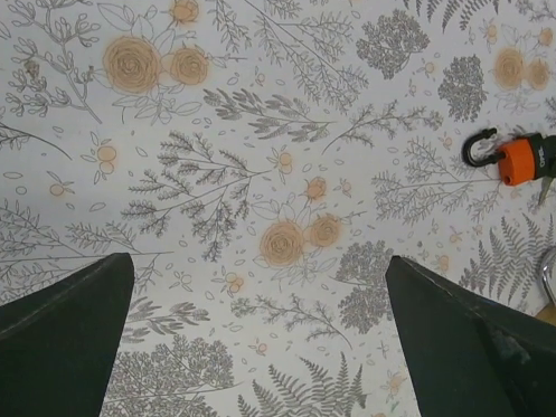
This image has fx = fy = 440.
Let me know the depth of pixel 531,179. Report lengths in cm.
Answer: Estimated at 44.9 cm.
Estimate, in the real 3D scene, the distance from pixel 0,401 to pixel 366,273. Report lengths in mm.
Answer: My estimate is 362 mm.
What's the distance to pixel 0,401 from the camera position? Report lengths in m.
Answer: 0.075 m.
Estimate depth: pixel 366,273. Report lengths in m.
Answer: Roughly 0.411 m from the viewpoint.
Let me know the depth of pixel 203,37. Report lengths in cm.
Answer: It's 32.4 cm away.
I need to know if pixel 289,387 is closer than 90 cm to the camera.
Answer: Yes.
